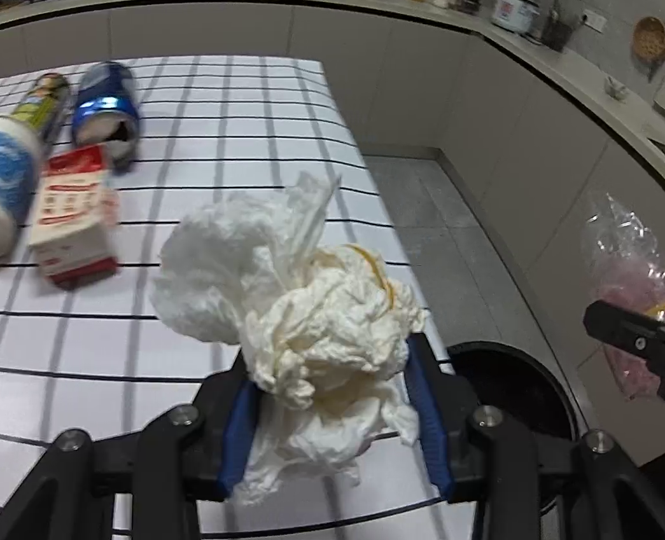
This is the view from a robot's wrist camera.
viewer distance to the point at 131,117:
246 millimeters
further back: the point at 246,212 or the point at 79,94:
The point at 79,94
the point at 603,72 camera distance:
1315 millimeters
the point at 169,268 z-depth:
108 millimeters
the point at 130,130 camera distance:
251 millimeters
distance from camera to the point at 258,214:
105 millimeters
